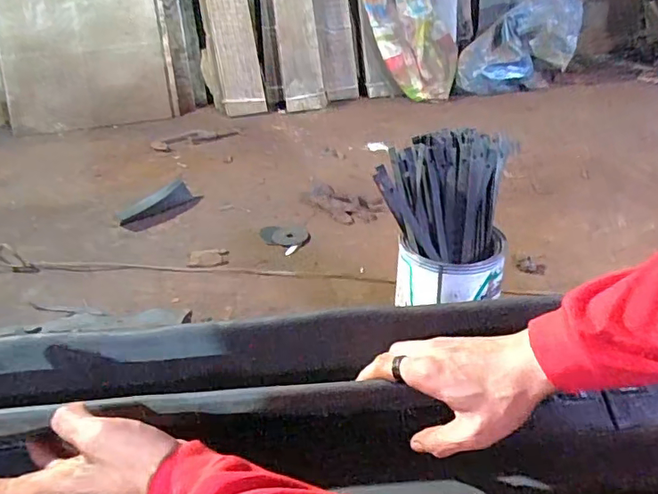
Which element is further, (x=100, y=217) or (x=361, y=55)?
(x=361, y=55)

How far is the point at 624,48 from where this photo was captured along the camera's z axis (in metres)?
2.428

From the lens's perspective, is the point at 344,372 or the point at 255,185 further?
the point at 255,185

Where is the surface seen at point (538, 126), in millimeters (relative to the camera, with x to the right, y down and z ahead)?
(748, -431, 1863)

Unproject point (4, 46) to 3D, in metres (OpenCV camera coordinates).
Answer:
(-1.231, -0.756, 1.942)

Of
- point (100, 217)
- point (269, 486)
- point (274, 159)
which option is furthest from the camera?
point (274, 159)

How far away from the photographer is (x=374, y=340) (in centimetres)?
47.7

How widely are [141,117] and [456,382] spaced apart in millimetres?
1954

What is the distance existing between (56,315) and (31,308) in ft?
0.190

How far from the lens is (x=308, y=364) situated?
1.581 feet

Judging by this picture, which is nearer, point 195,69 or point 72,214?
point 72,214

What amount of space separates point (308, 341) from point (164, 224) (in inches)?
36.40

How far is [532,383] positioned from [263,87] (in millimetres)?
1861

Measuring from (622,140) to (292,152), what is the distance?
1120 mm

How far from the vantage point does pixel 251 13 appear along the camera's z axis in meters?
2.035

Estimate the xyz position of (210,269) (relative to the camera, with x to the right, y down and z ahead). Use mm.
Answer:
(-258, 50, 1125)

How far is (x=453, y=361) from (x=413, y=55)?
74.59 inches

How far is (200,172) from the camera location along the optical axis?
156.8cm

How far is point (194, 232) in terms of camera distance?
4.185 ft

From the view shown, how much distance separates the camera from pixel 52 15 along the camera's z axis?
74.38 inches

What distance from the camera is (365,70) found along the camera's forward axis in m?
2.198

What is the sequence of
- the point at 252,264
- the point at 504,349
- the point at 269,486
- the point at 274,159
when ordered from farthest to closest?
the point at 274,159 > the point at 252,264 > the point at 504,349 > the point at 269,486

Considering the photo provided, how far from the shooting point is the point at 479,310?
48.0 cm
